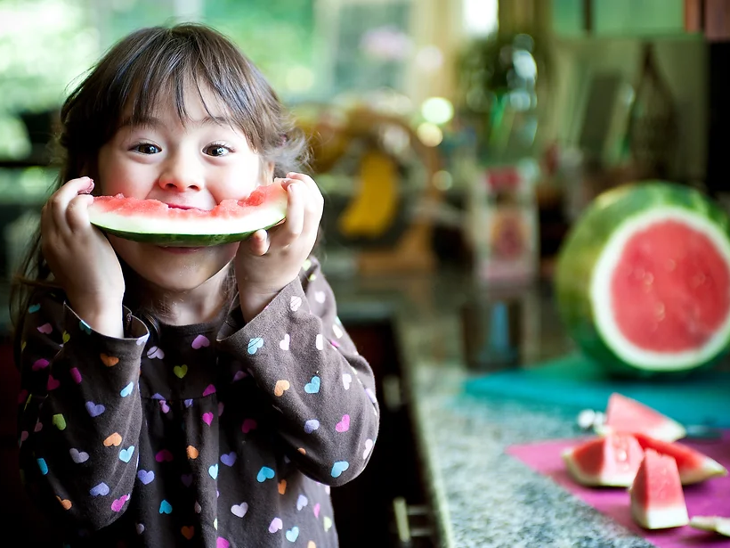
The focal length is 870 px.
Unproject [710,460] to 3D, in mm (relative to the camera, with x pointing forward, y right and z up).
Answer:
(1012, 402, -216)

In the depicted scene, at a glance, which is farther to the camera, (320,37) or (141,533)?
(320,37)

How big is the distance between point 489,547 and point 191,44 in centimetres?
59

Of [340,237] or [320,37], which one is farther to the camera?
[320,37]

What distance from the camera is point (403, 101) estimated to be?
426cm

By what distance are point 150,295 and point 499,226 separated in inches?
56.1

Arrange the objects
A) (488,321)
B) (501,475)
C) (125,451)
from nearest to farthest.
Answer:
(125,451) → (501,475) → (488,321)

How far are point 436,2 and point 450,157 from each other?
181 cm

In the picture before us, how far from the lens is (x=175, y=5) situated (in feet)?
15.8

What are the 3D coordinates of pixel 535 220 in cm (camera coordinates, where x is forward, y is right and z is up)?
(226, 44, 14)

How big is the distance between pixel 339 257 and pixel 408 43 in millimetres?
2320

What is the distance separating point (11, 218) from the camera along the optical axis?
267 centimetres

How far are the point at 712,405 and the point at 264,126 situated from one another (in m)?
0.80

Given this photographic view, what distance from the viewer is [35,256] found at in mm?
1044

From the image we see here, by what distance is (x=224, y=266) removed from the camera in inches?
34.5

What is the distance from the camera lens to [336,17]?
15.5ft

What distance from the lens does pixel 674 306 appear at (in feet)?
4.67

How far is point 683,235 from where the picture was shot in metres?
1.43

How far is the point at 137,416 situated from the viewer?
2.73ft

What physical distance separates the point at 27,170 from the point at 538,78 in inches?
69.6

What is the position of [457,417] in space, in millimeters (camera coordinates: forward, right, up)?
(1313, 139, -216)

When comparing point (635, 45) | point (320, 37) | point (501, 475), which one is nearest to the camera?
point (501, 475)

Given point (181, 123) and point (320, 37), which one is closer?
point (181, 123)
